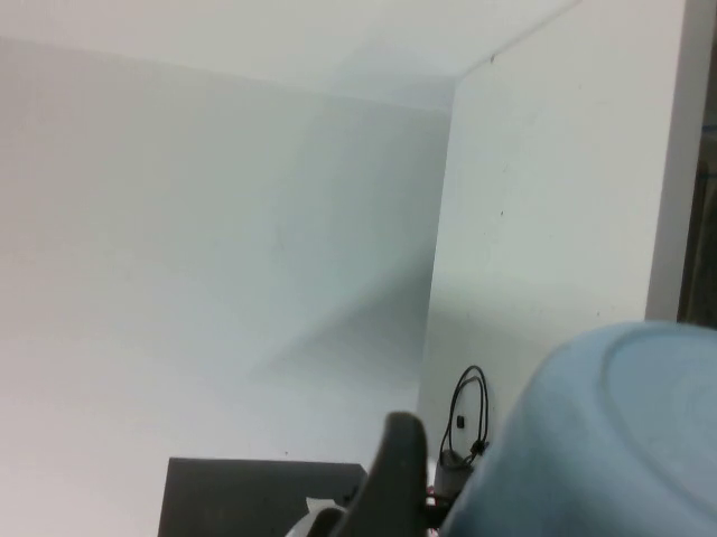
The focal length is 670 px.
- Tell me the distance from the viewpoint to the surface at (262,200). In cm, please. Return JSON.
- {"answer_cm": 113.5}
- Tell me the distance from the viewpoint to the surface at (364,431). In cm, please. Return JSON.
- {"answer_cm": 122.1}
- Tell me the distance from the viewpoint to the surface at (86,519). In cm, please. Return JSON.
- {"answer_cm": 110.2}
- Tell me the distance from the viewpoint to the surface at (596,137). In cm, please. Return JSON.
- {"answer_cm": 69.8}
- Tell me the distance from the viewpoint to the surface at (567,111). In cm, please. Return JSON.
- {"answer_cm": 75.5}
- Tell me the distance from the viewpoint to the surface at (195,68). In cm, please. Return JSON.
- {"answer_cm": 109.0}
